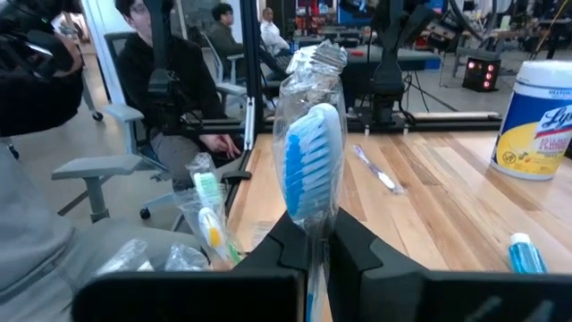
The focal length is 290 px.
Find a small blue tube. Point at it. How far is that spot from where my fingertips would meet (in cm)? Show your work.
Where the fingertips would meet: pixel (314, 212), depth ≈ 10.9 cm
Small blue tube: pixel (527, 262), depth ≈ 35.7 cm
Forward = object depth - fingertip depth = 35.7 - 10.9 = 24.8 cm
Right of the fingertips ≈ 28.9 cm
Down from the fingertips ≈ 10.5 cm
Distance = √(forward² + right² + down²) = √(24.8² + 28.9² + 10.5²) = 39.5 cm
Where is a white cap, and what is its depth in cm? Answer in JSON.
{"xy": [519, 237], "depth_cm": 39.6}
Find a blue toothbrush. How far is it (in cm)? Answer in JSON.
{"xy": [315, 139], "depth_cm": 7.6}
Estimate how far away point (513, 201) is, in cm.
50.7
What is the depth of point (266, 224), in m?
0.47
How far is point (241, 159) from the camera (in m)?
0.70
